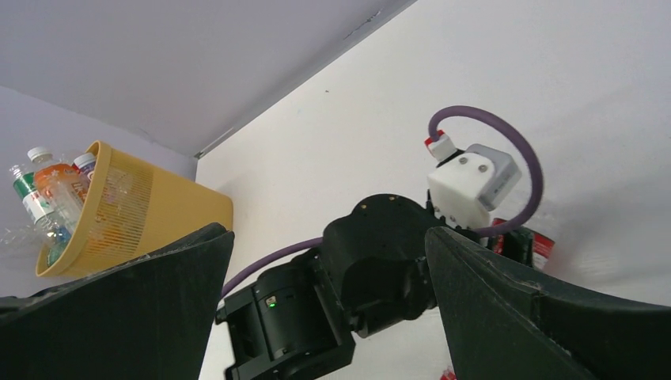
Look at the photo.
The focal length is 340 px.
closer to camera: the spot at pixel (267, 332) or the spot at pixel (613, 255)?
Answer:
The spot at pixel (267, 332)
What's the distance to the spot at pixel (133, 245) from the camera position?
Answer:
23.8 inches
Is the spot at pixel (548, 39) in excess of 31 inches from the lens? (yes/no)
Answer:
No
nearer the camera? the spot at pixel (283, 49) or the spot at pixel (345, 188)
Answer:
The spot at pixel (345, 188)
Can you tell how far the spot at pixel (651, 46) is from the camera?
Answer:
14.1 inches
